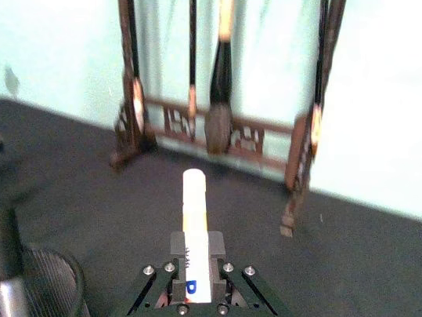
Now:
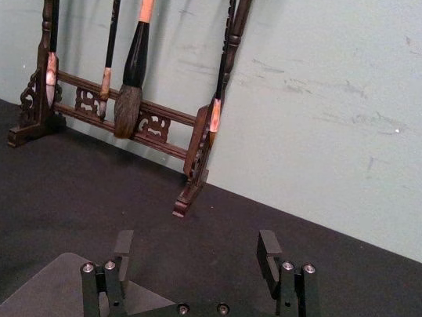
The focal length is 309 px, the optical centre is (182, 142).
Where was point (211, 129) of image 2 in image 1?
[312, 139]
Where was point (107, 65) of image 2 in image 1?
[191, 85]
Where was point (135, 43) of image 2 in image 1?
[217, 63]
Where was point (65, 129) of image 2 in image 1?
[156, 147]
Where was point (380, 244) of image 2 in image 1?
out of view
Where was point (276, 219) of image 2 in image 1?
[402, 227]
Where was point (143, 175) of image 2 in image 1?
[241, 188]
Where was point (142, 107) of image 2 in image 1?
[232, 123]
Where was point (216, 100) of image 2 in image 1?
[316, 107]
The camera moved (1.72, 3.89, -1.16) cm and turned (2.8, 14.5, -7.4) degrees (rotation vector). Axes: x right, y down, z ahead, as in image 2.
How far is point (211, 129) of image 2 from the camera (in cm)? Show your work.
Match in image 1: (312, 139)
Lens distortion: small
With the camera's turn undone = (312, 139) rotated by (-2.8, -14.5, 7.4) degrees = (226, 165)
Disparity in y = 165 − 129 = 36 px
Pixels from centre = 165 − 142 = 23 px
Depth = (focal length × move down − pixels from centre × move ahead) ÷ disparity = (309 × 3.89 − 23 × (-1.16)) ÷ 36 = (1202.01 − (-26.68)) ÷ 36 = 1228.69 ÷ 36 = 34.1 cm
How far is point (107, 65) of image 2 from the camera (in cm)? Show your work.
Match in image 1: (191, 85)
Lens distortion: small
With the camera's turn undone = (191, 85) rotated by (-2.8, -14.5, 7.4) degrees = (119, 96)
Disparity in y = 96 − 65 = 31 px
Pixels from centre = 96 − 142 = -46 px
Depth = (focal length × move down − pixels from centre × move ahead) ÷ disparity = (309 × 3.89 − (-46) × (-1.16)) ÷ 31 = (1202.01 − 53.36) ÷ 31 = 1148.65 ÷ 31 = 37.1 cm
